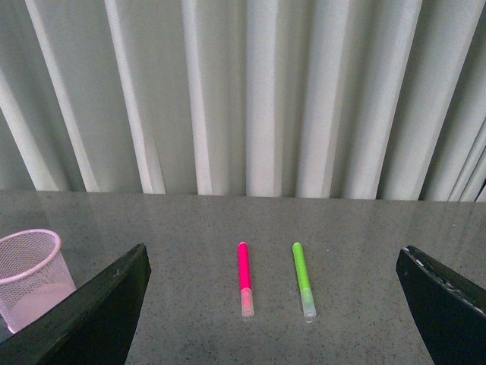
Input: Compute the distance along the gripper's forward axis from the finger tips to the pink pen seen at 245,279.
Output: About 0.230 meters
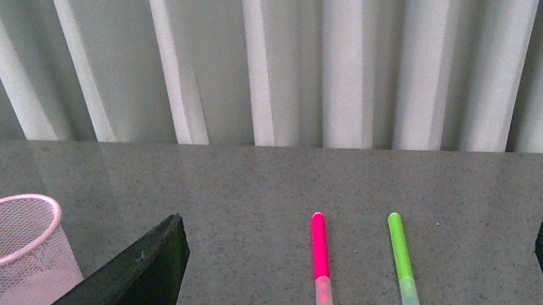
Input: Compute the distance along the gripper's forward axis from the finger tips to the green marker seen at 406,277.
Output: About 0.214 meters
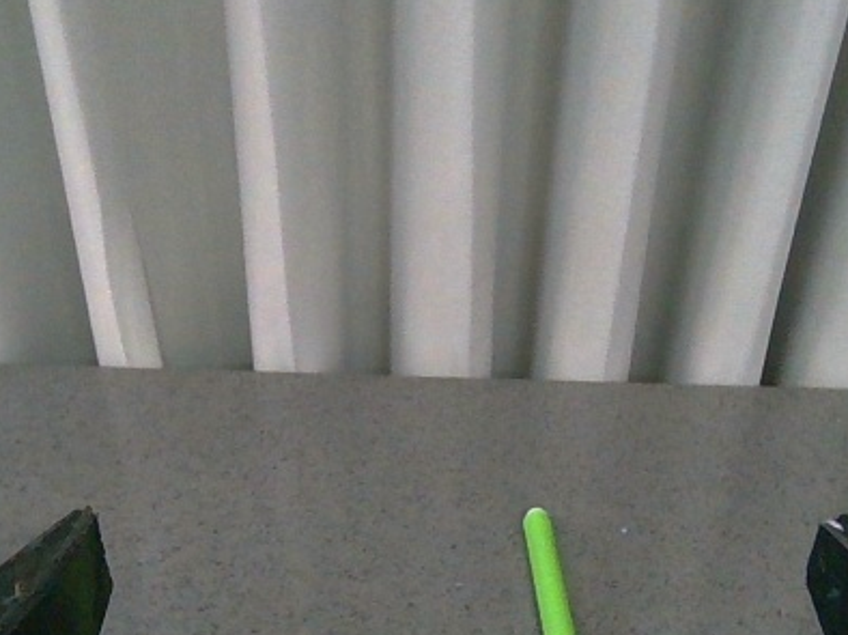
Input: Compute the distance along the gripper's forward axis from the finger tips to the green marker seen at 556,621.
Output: About 0.222 meters
